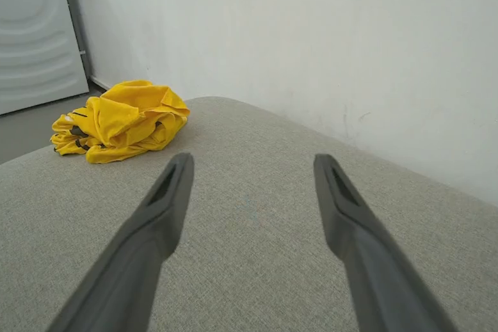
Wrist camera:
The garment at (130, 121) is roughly 0.09 meters across.
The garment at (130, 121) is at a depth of 0.39 meters.
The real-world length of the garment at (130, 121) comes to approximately 0.20 meters.
